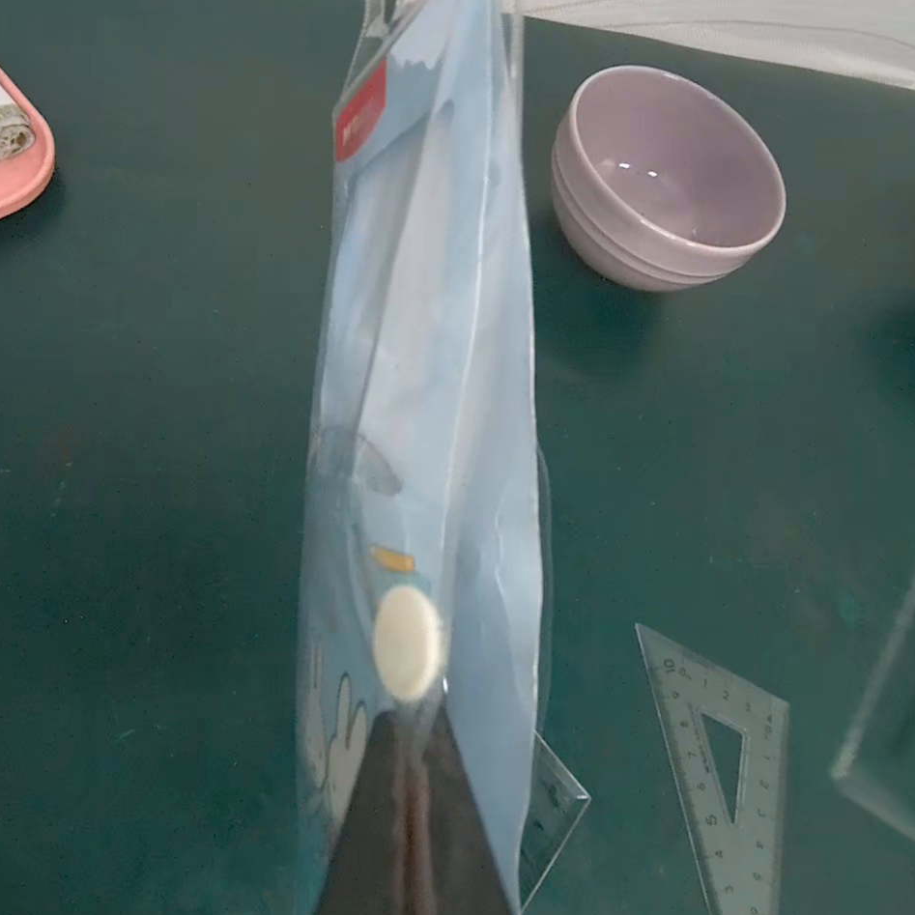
**After a quarter turn to the left, which edge would the lilac bowl seen at column 668, row 177 be closer to, the top or bottom?**
top

**If the image were mirrored left to right before planning, on which side, left or right, would the lilac bowl seen at column 668, row 177 appear?**
left

